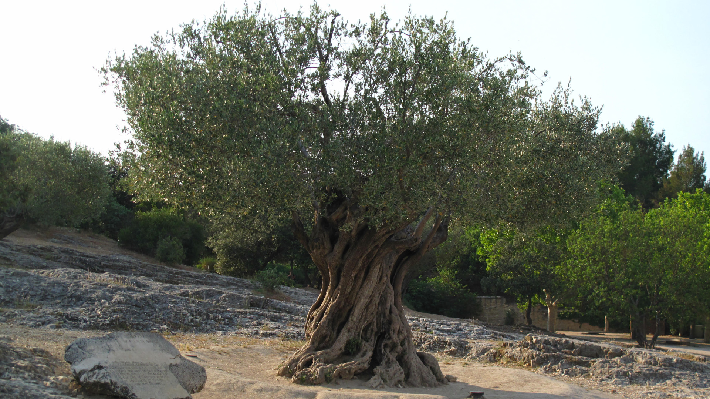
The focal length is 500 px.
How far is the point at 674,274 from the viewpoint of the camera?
25.3 m

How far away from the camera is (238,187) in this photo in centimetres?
988

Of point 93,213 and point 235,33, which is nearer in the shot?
point 235,33

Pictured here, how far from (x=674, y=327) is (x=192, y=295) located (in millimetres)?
33386

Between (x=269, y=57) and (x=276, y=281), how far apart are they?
18804mm

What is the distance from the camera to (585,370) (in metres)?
14.7

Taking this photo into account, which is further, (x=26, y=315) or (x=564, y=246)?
(x=564, y=246)

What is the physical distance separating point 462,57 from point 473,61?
12.6 inches

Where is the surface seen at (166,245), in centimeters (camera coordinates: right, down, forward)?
(-1313, 323, 3478)

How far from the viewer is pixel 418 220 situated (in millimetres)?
15508

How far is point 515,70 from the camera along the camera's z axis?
502 inches

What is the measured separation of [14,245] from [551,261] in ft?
102

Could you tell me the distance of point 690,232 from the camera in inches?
1079

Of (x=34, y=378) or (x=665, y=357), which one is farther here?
(x=665, y=357)

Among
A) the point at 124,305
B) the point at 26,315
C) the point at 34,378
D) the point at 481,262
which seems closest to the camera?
the point at 34,378

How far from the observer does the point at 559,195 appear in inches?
509

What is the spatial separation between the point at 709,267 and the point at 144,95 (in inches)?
1133

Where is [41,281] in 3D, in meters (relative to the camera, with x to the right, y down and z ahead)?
(-10.18, 2.68, 16.23)

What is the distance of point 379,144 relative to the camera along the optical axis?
1048 cm

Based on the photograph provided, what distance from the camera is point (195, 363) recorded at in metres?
9.39

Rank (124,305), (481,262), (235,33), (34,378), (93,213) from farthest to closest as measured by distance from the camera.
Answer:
(481,262)
(93,213)
(124,305)
(235,33)
(34,378)

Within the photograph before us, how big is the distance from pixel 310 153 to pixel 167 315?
922cm

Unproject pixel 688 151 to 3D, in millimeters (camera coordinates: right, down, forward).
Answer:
(42424, -6135, 63438)
